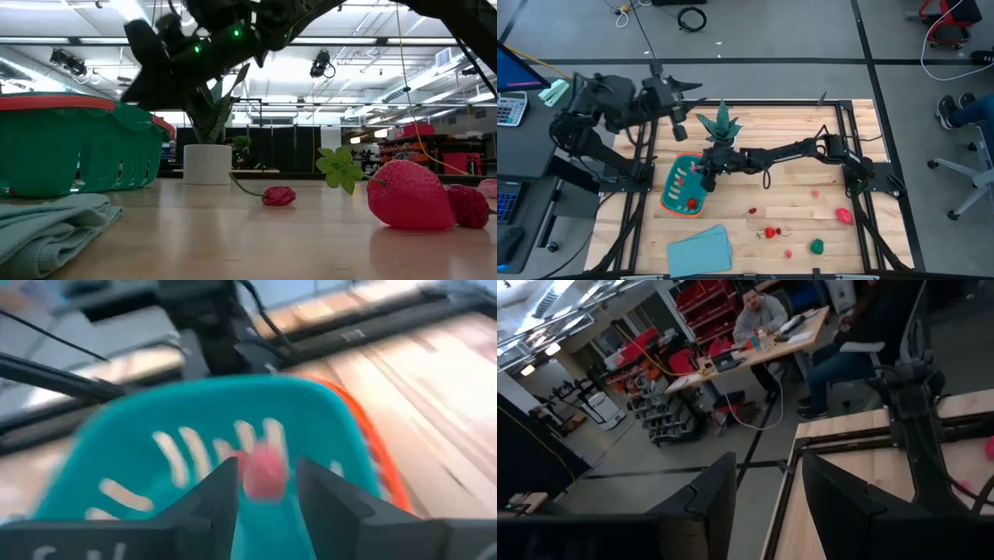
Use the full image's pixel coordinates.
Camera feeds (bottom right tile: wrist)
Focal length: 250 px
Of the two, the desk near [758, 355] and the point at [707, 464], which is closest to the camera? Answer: desk near [758, 355]
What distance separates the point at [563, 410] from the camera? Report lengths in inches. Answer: 225.2
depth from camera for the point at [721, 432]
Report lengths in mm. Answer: 3274
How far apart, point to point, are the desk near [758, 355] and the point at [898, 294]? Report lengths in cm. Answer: 120.1
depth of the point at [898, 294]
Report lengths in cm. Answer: 143.4
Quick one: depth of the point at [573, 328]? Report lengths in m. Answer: 5.268
